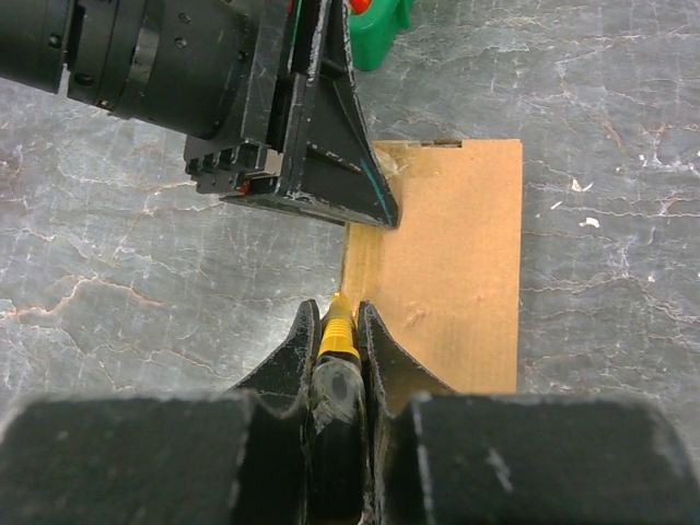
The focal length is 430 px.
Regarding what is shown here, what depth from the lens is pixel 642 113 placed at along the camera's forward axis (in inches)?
10.55

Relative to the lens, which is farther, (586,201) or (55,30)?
(586,201)

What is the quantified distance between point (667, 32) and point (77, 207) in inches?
17.77

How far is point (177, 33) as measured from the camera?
0.493 ft

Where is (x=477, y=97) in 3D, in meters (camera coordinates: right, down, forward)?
(0.089, -0.114, 0.294)

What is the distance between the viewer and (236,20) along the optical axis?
16.6 centimetres

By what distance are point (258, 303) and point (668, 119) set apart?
0.951 feet

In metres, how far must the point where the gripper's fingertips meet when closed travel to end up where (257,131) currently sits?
0.077

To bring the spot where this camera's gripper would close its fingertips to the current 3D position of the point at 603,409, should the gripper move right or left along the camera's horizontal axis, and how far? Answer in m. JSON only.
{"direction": "right", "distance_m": 0.023}

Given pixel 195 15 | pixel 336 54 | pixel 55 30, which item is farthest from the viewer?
pixel 336 54

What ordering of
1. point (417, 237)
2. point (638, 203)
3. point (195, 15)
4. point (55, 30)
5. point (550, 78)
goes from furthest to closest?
point (550, 78) → point (638, 203) → point (417, 237) → point (195, 15) → point (55, 30)

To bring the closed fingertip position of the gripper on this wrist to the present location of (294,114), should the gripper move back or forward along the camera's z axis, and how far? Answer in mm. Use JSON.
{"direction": "forward", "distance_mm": 21}

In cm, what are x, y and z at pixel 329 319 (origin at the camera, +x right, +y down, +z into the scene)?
(-0.6, 1.7, 12.9)

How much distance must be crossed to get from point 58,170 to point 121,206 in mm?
79

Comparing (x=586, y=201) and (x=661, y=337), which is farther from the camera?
(x=586, y=201)

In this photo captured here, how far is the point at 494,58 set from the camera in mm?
297

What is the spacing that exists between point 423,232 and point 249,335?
14.3cm

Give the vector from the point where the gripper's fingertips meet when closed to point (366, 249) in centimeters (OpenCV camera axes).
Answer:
(1.3, -2.5, 8.6)

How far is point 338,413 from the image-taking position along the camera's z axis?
3.18 inches

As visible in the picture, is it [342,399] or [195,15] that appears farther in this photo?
[195,15]

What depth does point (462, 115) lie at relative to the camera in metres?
0.294

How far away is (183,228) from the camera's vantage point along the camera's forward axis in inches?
12.80

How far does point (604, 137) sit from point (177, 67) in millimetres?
254

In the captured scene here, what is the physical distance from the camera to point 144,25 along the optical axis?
144 mm

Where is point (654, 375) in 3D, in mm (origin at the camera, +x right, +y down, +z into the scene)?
(172, 63, 238)

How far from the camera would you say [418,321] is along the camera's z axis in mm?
221

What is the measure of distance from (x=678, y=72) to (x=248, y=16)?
0.884 feet
